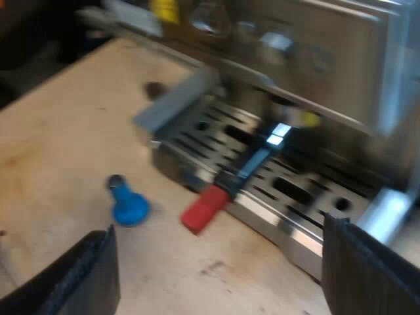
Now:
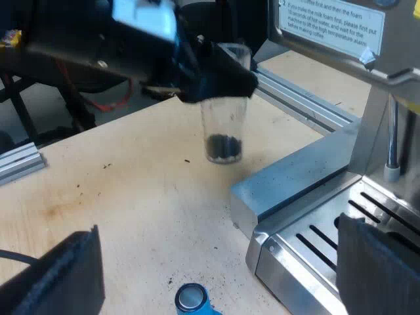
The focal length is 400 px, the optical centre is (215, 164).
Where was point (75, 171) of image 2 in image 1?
[19, 132]
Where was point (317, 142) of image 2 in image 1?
[186, 79]
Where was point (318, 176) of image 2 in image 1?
[186, 101]
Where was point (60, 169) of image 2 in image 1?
[7, 132]
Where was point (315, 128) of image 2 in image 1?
[190, 69]
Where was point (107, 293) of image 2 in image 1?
[65, 200]
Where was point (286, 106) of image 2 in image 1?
[168, 56]
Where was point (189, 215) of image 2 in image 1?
[110, 144]
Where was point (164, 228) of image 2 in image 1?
[94, 156]
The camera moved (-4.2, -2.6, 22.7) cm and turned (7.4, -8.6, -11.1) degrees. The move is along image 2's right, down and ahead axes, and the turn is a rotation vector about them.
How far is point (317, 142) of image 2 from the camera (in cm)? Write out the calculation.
Same point in image 1: (186, 79)
Lens distortion: small
Corrected for the turn = (186, 79) rotated by (-7.4, 8.6, 11.1) degrees = (258, 133)
Disparity in x = 258 - 317 = -59 px
Pixels from centre = 258 - 215 = 43 px
Depth = (focal length × move right - pixels from centre × move ahead) / disparity = (400 × (-4.2) - 43 × 22.7) / (-59) = (-1680 - 976.1) / (-59) = -2656.1 / (-59) = 45.0 cm
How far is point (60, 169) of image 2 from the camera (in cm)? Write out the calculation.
Same point in image 1: (7, 132)
Lens distortion: small
Corrected for the turn = (7, 132) rotated by (-7.4, 8.6, 11.1) degrees = (84, 153)
Disparity in x = 84 - 60 = 24 px
Pixels from centre = 84 - 215 = -131 px
Depth = (focal length × move right - pixels from centre × move ahead) / disparity = (400 × (-4.2) - (-131) × 22.7) / 24 = (-1680 - (-2973.7)) / 24 = 1293.7 / 24 = 53.9 cm
